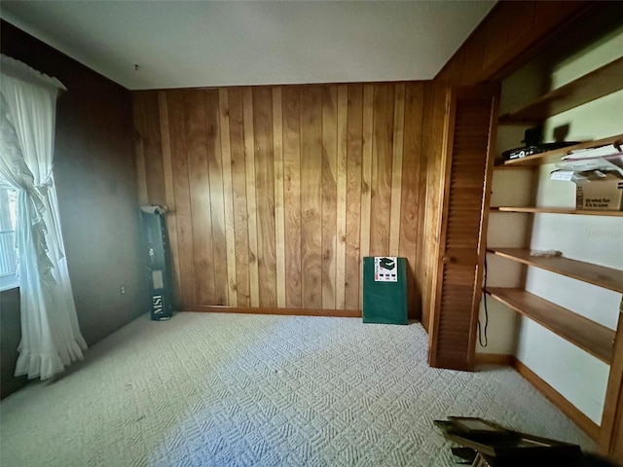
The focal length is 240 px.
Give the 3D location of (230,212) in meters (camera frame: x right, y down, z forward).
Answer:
(-0.90, -0.23, 2.65)

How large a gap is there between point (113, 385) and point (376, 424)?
5.87 ft

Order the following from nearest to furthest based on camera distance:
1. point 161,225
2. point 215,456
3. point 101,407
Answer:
point 215,456, point 101,407, point 161,225

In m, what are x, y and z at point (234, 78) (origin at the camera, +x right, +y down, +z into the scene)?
(-0.73, -1.46, 2.27)

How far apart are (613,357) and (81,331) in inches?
137

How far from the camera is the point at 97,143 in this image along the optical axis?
7.38ft

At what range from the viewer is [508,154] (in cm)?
159

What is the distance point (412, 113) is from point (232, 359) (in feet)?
9.15

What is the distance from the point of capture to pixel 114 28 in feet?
5.24

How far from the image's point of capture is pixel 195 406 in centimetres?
152

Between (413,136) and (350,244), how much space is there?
4.11 ft

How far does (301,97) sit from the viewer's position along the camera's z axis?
7.95 ft

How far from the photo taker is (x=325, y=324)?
2.53m

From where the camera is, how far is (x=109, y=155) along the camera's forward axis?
2363mm

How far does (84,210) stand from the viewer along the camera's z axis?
83.8 inches

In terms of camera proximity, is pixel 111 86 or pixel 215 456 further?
pixel 111 86

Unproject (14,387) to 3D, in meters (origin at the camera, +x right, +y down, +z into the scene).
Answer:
(-2.00, 1.04, 1.62)

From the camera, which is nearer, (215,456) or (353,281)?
(215,456)

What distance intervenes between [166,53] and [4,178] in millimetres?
1385

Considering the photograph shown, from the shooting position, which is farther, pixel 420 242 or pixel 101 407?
pixel 420 242

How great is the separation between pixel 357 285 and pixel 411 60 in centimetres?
212

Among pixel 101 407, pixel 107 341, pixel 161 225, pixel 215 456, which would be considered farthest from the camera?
pixel 161 225

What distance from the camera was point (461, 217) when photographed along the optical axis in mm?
1694
